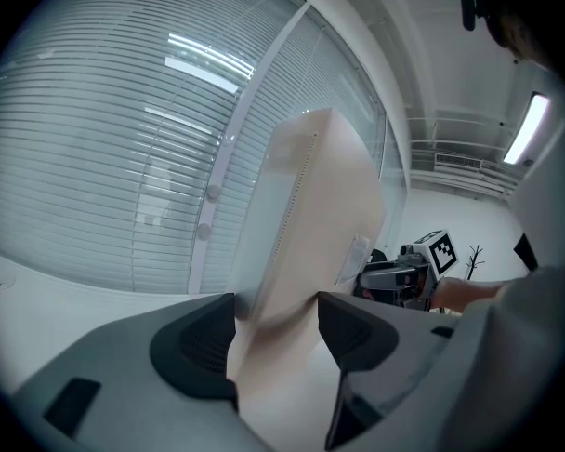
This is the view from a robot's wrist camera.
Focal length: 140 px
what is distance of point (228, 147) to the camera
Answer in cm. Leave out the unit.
30.4
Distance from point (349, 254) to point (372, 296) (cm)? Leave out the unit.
19.5
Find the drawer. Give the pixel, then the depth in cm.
drawer not visible
